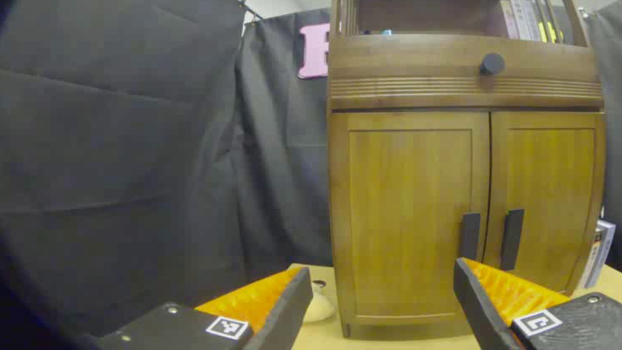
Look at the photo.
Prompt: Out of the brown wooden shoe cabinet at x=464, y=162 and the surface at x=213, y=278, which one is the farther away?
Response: surface at x=213, y=278

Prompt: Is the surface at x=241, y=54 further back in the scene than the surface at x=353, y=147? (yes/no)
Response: yes

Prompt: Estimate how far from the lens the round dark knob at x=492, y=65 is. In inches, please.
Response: 14.0

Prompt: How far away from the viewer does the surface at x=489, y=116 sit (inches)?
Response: 15.0

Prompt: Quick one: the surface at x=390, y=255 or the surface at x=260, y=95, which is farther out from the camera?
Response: surface at x=260, y=95

